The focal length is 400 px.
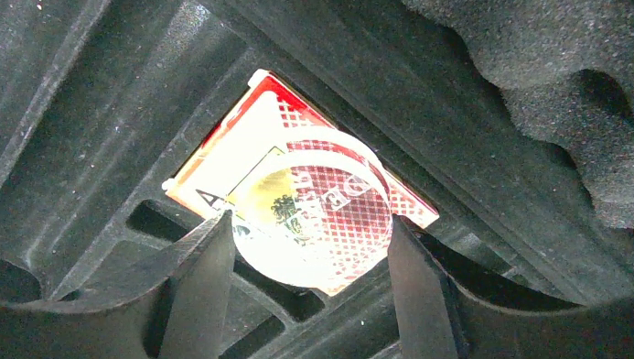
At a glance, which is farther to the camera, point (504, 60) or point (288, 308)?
point (288, 308)

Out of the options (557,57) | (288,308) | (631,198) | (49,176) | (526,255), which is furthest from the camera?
(288,308)

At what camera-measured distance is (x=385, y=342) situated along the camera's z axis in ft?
0.724

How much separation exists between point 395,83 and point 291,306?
0.147m

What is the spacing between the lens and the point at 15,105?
0.500 ft

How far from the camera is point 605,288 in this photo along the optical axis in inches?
5.39

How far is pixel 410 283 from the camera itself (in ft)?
0.356

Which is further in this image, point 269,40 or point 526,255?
point 526,255

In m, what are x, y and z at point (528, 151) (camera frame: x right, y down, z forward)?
(0.063, -0.008, 0.116)

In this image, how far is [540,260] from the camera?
134mm

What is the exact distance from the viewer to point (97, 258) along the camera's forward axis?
179mm

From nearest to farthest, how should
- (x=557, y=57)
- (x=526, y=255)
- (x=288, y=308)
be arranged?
(x=557, y=57)
(x=526, y=255)
(x=288, y=308)

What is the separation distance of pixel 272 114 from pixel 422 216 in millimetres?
75

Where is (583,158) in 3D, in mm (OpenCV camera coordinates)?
(72, -6, 107)

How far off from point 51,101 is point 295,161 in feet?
0.288

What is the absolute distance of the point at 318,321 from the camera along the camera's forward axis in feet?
0.691

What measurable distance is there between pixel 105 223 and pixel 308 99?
0.345 ft

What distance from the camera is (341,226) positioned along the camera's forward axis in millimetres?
146

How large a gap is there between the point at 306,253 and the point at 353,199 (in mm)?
28

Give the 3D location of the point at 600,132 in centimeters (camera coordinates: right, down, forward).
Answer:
(7.3, -1.2, 10.1)

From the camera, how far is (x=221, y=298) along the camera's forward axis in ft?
0.405

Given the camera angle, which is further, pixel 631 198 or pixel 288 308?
pixel 288 308
